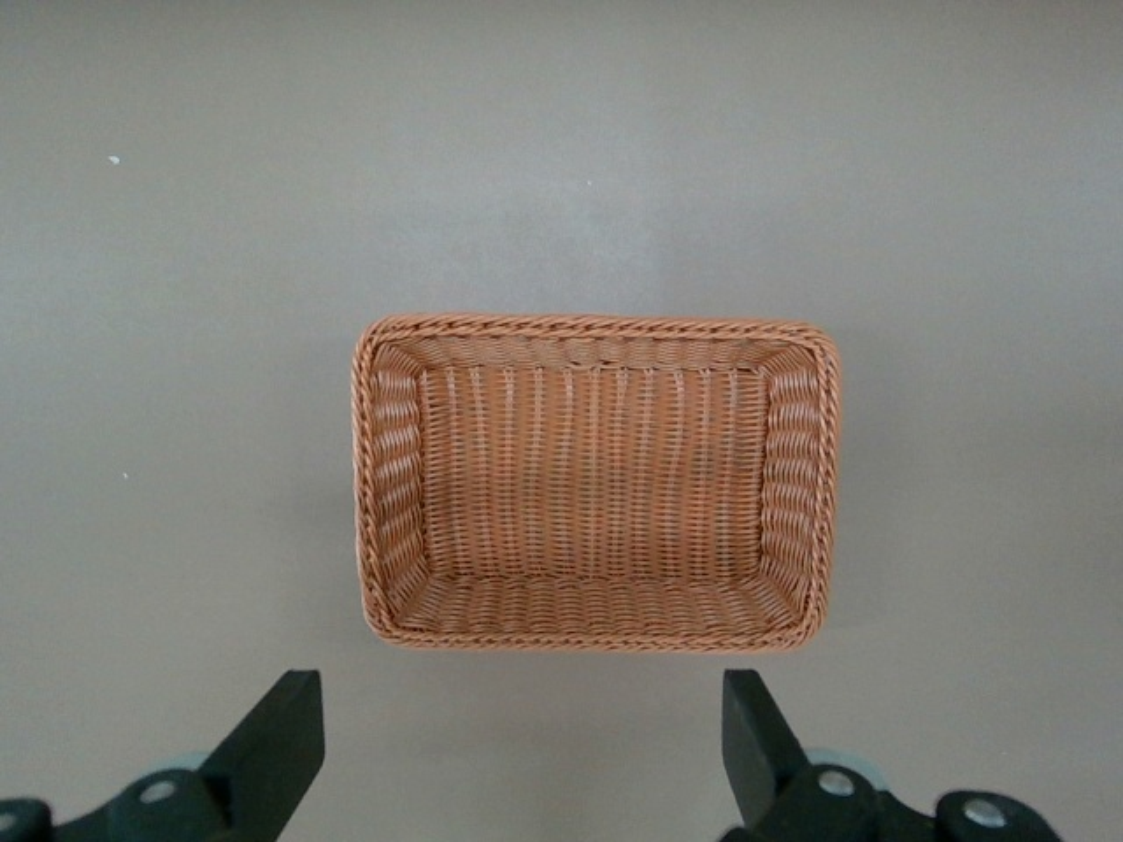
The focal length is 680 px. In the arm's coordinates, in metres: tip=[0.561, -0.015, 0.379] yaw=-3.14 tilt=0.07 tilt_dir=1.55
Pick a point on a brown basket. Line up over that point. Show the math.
Brown basket: at (579, 481)
Going straight down, the gripper lands at: (555, 430)
Gap right in the image ≈ 0.019 m
Gap up in the image ≈ -0.042 m
Image right, in the arm's axes = (cos(yaw), sin(yaw)) = (cos(-3.14), sin(-3.14)) = (-1.000, -0.002)
Image up, in the arm's axes = (-sin(yaw), cos(yaw)) = (0.002, -1.000)
Move = gap right · image right + gap up · image up = 0.019 · (-1.000, -0.002) + (-0.042) · (0.002, -1.000) = (-0.019, 0.042) m
New position = tip + move = (0.561, -0.015) + (-0.019, 0.042) = (0.542, 0.027) m
Length of the move = √((-0.019)² + 0.042²) = 0.046 m
Lined up already (within 0.02 m)? 0.046 ≥ 0.02, so no
